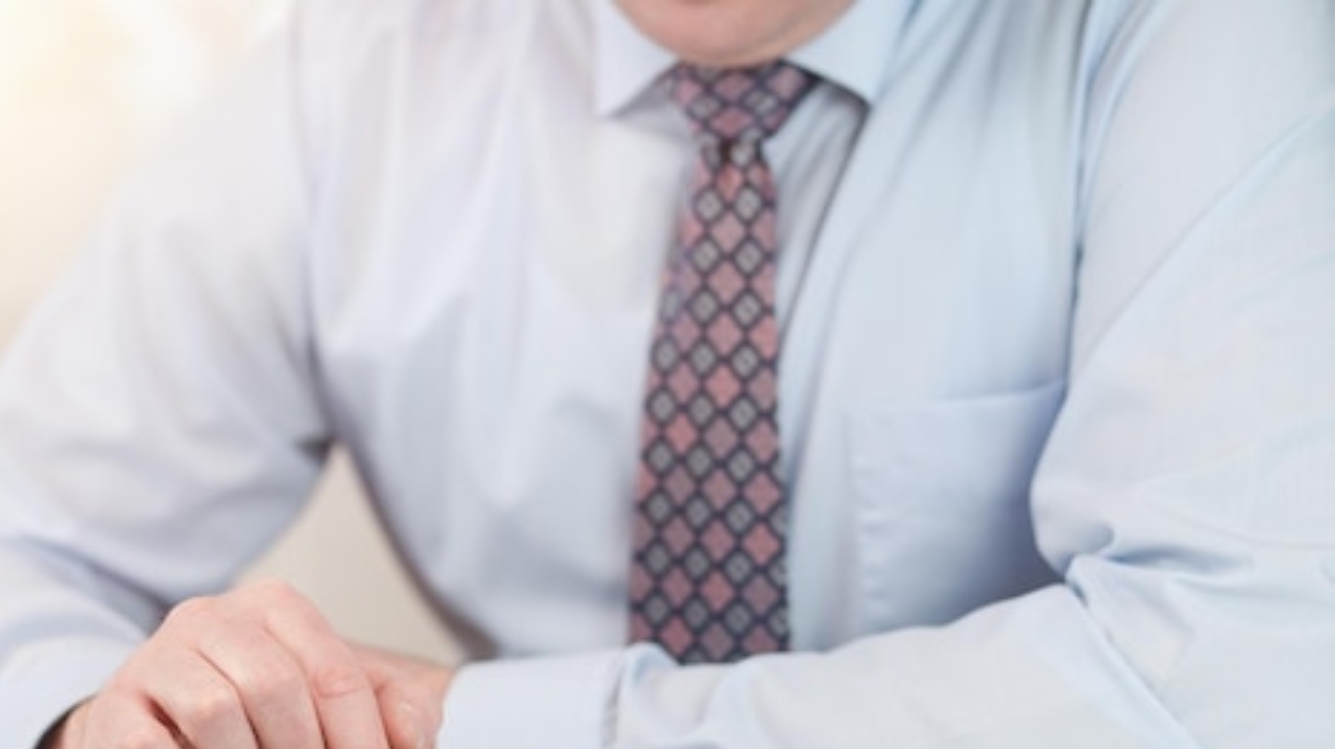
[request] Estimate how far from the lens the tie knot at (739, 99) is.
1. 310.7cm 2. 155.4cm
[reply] 2
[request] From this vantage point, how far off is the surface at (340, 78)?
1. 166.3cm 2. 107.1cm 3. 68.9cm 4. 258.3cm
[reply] 1
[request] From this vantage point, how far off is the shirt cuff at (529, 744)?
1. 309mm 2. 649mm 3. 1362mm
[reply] 3
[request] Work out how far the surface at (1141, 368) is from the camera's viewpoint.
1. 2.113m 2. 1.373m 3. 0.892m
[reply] 2
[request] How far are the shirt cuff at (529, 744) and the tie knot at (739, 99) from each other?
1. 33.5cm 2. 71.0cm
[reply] 1
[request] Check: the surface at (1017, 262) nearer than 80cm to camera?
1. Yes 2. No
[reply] 2
